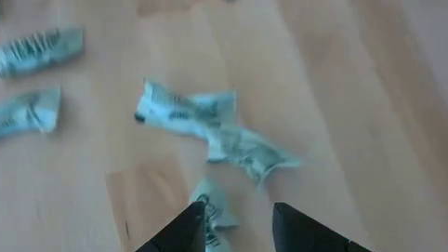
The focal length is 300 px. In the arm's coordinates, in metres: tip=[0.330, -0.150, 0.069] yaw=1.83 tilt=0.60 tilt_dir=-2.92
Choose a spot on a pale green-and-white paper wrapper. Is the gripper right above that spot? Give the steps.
Pale green-and-white paper wrapper: at (208, 193)
Going straight down, the gripper lands at: (228, 223)
Gap right in the picture ≈ -0.011 m
Gap up in the picture ≈ 0.016 m
Picture right, in the arm's axes = (cos(yaw), sin(yaw)) = (cos(1.83), sin(1.83)) = (-0.256, 0.967)
Picture up, in the arm's axes = (-sin(yaw), cos(yaw)) = (-0.967, -0.256)
Move = gap right · picture right + gap up · picture up = -0.011 · (-0.256, 0.967) + 0.016 · (-0.967, -0.256) = (-0.013, -0.015) m
New position = tip + move = (0.330, -0.150) + (-0.013, -0.015) = (0.317, -0.165) m
Length of the move = √((-0.013)² + (-0.015)²) = 0.01985 m
Lined up (within 0.02 m)? 0.01985 < 0.02, so yes
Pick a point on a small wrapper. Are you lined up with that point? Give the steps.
Small wrapper: at (27, 112)
Going straight down, the gripper lands at: (228, 223)
Gap right in the picture ≈ -0.115 m
Gap up in the picture ≈ 0.061 m
Picture right, in the arm's axes = (cos(yaw), sin(yaw)) = (cos(1.83), sin(1.83)) = (-0.256, 0.967)
Picture up, in the arm's axes = (-sin(yaw), cos(yaw)) = (-0.967, -0.256)
Move = gap right · picture right + gap up · picture up = -0.115 · (-0.256, 0.967) + 0.061 · (-0.967, -0.256) = (-0.030, -0.127) m
New position = tip + move = (0.330, -0.150) + (-0.030, -0.127) = (0.300, -0.277) m
Length of the move = √((-0.030)² + (-0.127)²) = 0.130 m
Lined up (within 0.02 m)? 0.130 ≥ 0.02, so no
